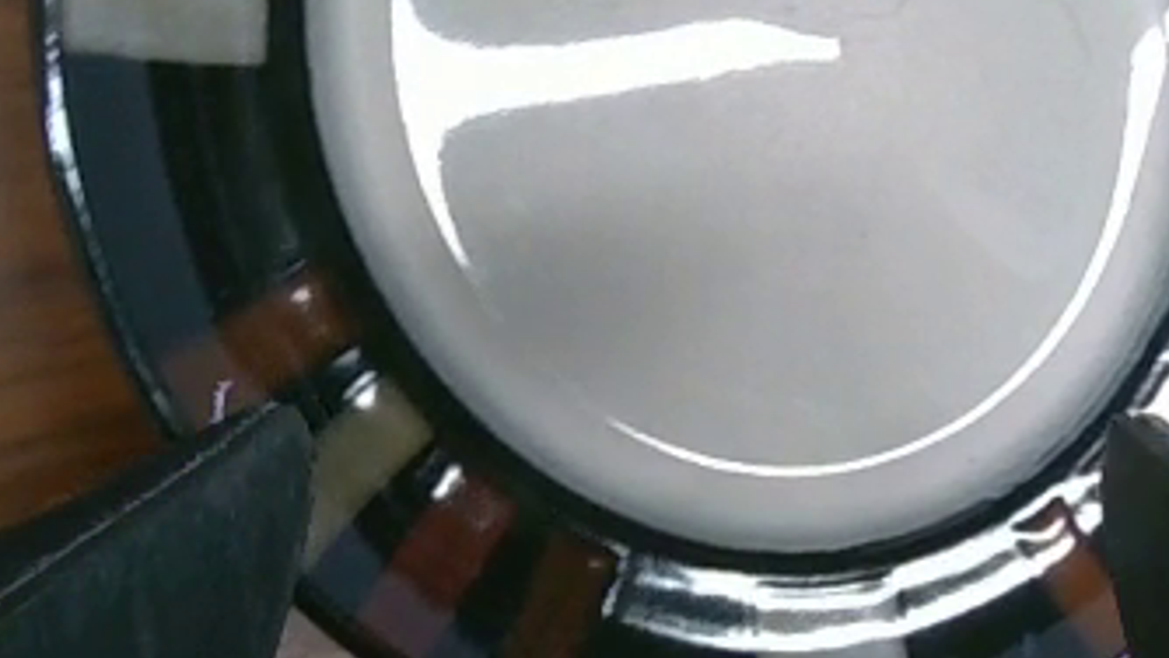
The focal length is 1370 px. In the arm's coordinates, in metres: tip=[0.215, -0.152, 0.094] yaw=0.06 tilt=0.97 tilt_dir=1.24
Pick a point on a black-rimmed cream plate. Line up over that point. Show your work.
Black-rimmed cream plate: at (705, 26)
Spot straight below the gripper: (539, 394)
Gap right in the image ~ 0.027 m
Gap up in the image ~ 0.055 m
Image right, in the arm's axes = (cos(yaw), sin(yaw)) = (cos(0.06), sin(0.06)) = (0.998, 0.060)
Image up, in the arm's axes = (-sin(yaw), cos(yaw)) = (-0.060, 0.998)
Move = gap right * image right + gap up * image up = 0.027 * (0.998, 0.060) + 0.055 * (-0.060, 0.998) = (0.024, 0.057) m
Target = tip + move = (0.215, -0.152) + (0.024, 0.057) = (0.239, -0.095) m
Distance to move = sqrt(0.024**2 + 0.057**2) = 0.062 m
Already lined up (within 0.02 m)? 0.062 >= 0.02, so no
